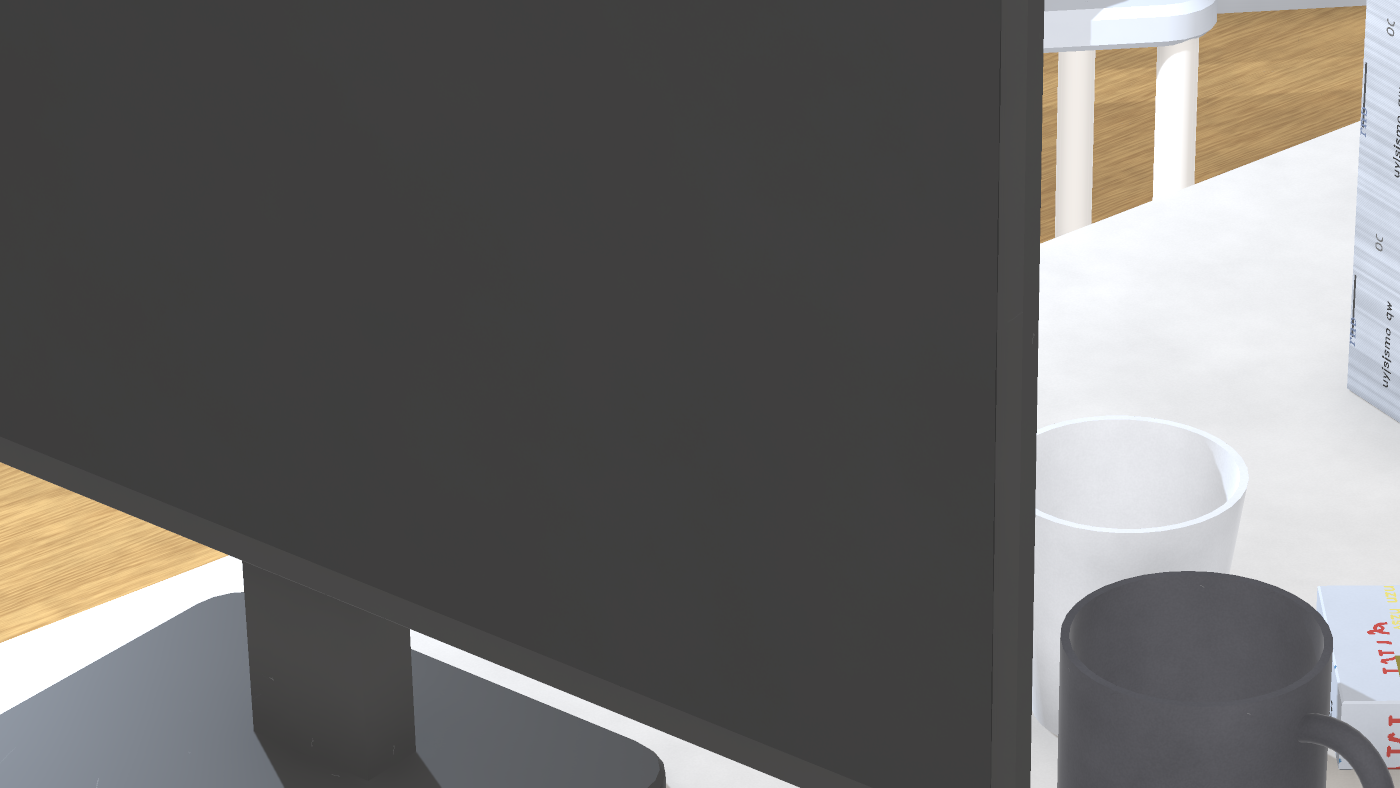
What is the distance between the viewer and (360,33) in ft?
4.97

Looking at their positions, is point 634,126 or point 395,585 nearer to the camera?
point 634,126

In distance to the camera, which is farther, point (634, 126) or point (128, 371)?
point (128, 371)

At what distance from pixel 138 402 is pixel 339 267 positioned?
129 millimetres

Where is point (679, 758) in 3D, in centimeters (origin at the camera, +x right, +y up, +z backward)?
(-0.7, -12.9, -169.8)

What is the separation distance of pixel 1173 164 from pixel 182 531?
1673mm

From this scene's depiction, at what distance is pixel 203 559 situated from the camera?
3.49 metres

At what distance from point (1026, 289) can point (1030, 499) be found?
0.07 metres

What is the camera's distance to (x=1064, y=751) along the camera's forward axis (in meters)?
1.60

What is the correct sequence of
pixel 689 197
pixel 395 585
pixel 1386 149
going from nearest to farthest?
pixel 689 197 < pixel 395 585 < pixel 1386 149

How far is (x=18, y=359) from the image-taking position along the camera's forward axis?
1691 millimetres

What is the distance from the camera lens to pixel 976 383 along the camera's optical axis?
1402 mm

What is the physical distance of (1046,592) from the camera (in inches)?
65.87

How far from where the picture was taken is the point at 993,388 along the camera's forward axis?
1.40 m

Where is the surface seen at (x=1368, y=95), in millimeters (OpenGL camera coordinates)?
(263, 117, -1882)

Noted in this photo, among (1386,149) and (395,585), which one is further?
(1386,149)

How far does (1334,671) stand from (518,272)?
0.36 m

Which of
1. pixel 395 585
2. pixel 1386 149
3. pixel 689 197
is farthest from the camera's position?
pixel 1386 149

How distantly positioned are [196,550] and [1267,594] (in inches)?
77.27

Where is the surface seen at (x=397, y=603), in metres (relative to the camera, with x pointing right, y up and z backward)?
(-0.102, -0.070, -1.609)

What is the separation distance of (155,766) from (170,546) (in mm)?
1836

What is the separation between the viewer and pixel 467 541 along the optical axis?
157.3cm

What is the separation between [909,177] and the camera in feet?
4.56
